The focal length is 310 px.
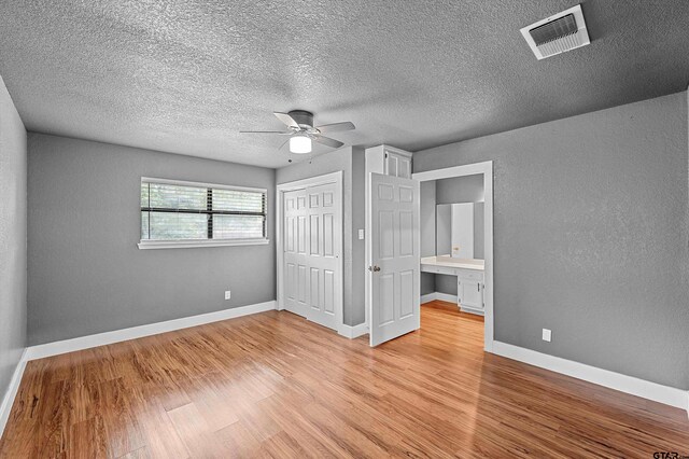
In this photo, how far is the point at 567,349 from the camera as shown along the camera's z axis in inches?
121

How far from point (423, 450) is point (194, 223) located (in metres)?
4.14

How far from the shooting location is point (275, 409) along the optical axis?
2490 mm

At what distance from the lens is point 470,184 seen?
5.63 m

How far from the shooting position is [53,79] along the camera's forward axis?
7.43 ft

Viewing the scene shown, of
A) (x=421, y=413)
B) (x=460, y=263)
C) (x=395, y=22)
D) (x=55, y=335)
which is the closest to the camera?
(x=395, y=22)

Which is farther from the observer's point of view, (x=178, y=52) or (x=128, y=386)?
(x=128, y=386)

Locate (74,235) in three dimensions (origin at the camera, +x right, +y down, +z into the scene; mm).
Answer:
(-3220, 71, 3711)

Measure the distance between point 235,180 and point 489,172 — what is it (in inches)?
149

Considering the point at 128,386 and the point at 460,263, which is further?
the point at 460,263

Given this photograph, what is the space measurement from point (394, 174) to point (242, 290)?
3103mm

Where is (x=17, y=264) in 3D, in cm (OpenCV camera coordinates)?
(-306, 33, 291)

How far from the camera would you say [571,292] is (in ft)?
10.0

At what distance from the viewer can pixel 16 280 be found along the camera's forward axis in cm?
286

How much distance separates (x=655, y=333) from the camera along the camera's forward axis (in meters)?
2.61

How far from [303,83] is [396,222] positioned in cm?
224

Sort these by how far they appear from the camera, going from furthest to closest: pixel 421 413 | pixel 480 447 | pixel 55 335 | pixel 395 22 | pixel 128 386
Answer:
1. pixel 55 335
2. pixel 128 386
3. pixel 421 413
4. pixel 480 447
5. pixel 395 22

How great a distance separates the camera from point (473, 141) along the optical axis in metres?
3.79

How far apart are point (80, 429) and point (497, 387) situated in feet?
11.0

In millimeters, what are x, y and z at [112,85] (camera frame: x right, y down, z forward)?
(-1769, -1096, 2369)

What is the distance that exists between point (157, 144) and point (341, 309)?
324cm

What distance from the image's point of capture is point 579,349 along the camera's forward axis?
2990 millimetres

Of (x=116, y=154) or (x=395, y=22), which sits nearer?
(x=395, y=22)
